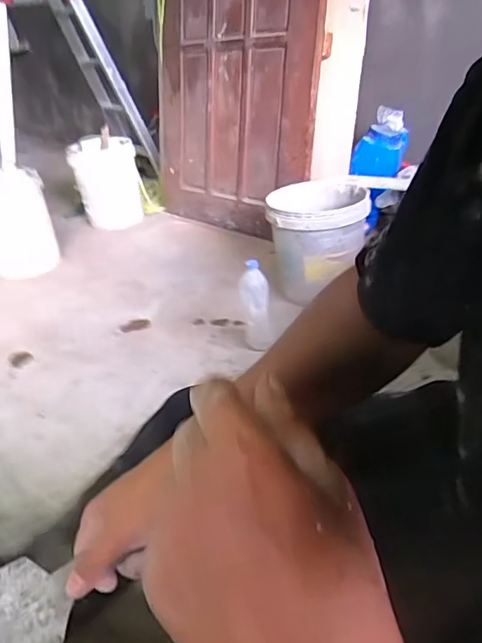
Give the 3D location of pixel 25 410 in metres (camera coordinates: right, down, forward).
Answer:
(-0.539, 0.222, 1.237)

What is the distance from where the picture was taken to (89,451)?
110.4cm

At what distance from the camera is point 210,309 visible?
155.7 cm

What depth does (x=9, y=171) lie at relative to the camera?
1805 millimetres

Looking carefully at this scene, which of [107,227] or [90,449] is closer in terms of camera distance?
[90,449]

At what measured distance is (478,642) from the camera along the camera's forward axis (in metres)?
0.317

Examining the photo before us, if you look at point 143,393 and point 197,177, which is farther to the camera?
point 197,177

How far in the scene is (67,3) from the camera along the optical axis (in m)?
2.075

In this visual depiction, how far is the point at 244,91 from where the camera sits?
1795 mm

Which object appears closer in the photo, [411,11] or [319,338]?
[319,338]

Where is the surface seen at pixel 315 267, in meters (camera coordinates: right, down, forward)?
(0.212, -0.154, 1.407)

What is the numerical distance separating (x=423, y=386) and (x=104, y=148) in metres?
1.969

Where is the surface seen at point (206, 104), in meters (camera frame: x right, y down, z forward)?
(-0.134, -0.847, 1.925)

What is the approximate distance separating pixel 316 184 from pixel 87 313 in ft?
2.711

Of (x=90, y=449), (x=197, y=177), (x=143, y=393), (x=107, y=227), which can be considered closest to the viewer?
(x=90, y=449)

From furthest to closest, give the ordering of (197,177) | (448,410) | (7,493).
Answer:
1. (197,177)
2. (7,493)
3. (448,410)

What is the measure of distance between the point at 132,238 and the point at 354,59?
110.7 centimetres

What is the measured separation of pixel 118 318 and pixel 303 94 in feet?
3.238

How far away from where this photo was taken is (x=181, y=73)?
201.0cm

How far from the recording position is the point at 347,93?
159.3 centimetres

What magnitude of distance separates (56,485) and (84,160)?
61.39 inches

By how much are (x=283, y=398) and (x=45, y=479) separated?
37.42 inches

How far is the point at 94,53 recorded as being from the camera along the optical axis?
230.4 cm
